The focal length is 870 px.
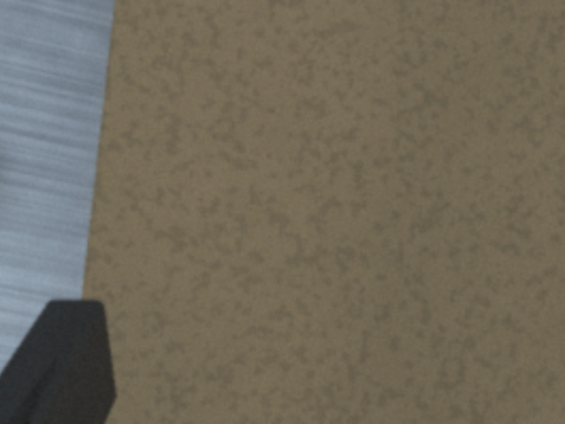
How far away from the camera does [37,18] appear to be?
0.211 meters

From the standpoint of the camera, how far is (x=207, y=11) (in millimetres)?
169

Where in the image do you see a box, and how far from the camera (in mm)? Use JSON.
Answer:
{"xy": [372, 180], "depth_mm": 174}

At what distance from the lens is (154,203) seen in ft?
0.560

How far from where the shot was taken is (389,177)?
0.572ft

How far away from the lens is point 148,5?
168 mm
